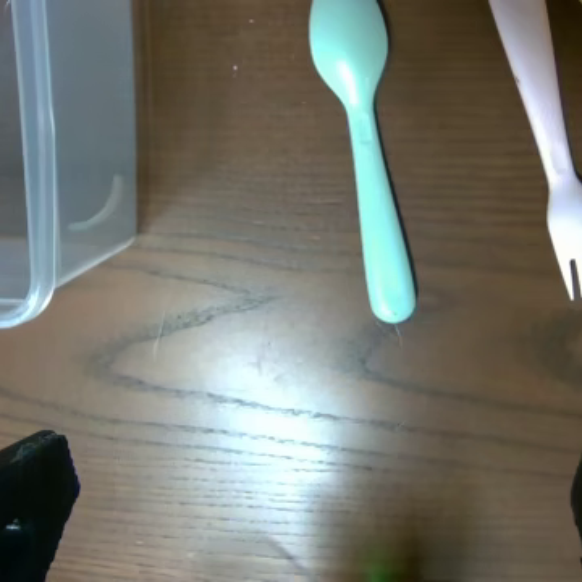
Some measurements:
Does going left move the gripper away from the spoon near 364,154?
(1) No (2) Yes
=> 2
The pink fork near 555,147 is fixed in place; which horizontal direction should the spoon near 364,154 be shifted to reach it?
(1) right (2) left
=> 1
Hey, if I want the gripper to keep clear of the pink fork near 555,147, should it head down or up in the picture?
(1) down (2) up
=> 1
